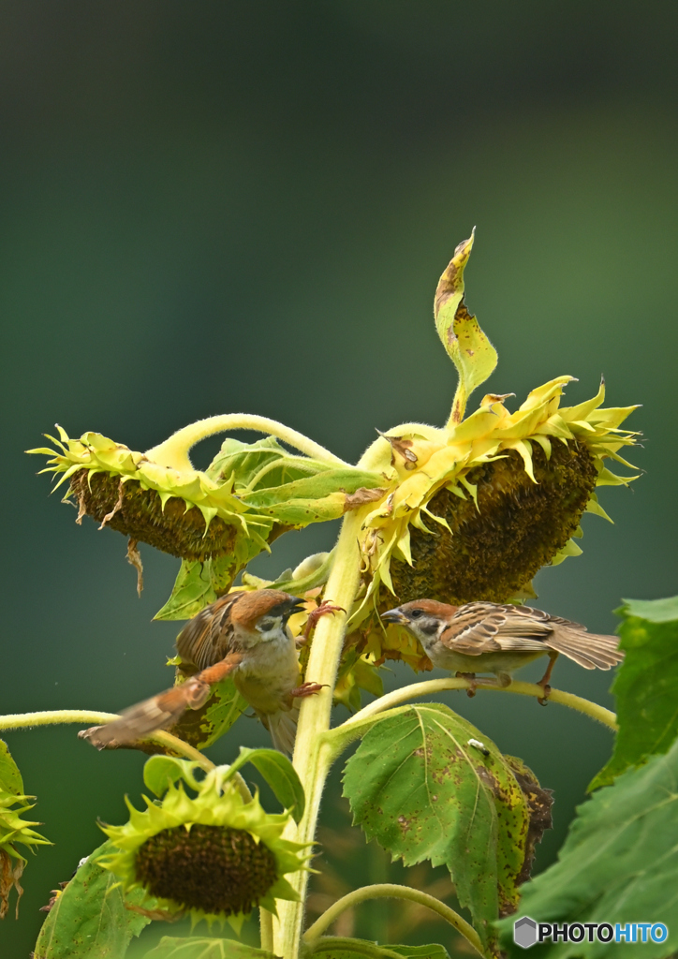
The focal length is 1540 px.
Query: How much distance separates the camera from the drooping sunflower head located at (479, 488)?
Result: around 87.5 centimetres
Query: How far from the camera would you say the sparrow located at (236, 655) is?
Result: around 86.5 centimetres
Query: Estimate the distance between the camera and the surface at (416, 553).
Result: around 87.8 centimetres
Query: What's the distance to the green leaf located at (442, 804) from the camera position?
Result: around 79.5 centimetres
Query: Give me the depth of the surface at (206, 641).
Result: around 90.1 centimetres
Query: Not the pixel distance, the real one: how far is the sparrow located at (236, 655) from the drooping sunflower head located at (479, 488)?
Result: around 16.6 centimetres
